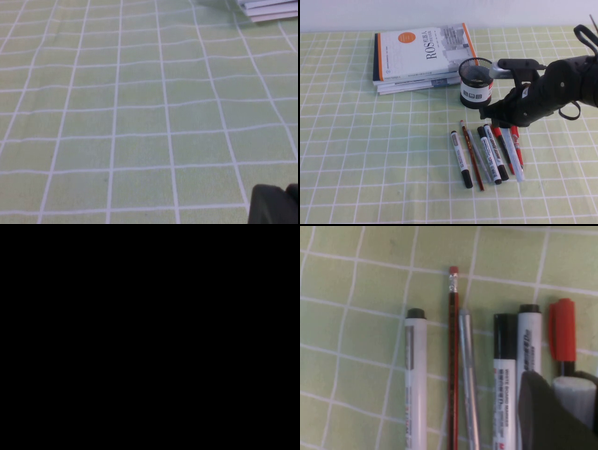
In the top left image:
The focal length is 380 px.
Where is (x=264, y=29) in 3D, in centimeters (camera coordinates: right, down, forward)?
(12.7, -9.0, 43.6)

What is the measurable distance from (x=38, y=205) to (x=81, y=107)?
0.378 ft

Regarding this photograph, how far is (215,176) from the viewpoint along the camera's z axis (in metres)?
0.281

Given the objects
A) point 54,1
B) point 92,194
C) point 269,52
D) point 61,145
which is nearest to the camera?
point 92,194

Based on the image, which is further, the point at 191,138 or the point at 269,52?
the point at 269,52

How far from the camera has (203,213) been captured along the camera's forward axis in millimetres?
257

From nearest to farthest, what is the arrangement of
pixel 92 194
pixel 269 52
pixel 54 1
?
pixel 92 194
pixel 269 52
pixel 54 1

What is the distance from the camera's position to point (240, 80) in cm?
36.8

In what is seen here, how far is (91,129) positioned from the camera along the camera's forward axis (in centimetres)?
34.0

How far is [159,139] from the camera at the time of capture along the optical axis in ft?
1.049

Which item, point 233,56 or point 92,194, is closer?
point 92,194

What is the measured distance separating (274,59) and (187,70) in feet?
0.279

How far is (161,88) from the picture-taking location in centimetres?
37.4

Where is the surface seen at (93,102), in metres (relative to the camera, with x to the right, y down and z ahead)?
(-0.054, -0.010, 0.372)

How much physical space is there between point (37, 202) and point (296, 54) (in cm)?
28.2

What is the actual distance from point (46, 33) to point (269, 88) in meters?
0.291

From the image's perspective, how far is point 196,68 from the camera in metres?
0.394

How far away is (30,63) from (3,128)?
11.2 cm

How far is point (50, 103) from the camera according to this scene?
378mm

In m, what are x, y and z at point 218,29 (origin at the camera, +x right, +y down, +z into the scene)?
(0.079, -0.093, 0.448)

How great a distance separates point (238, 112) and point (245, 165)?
0.202ft

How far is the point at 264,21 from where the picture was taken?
1.475 ft
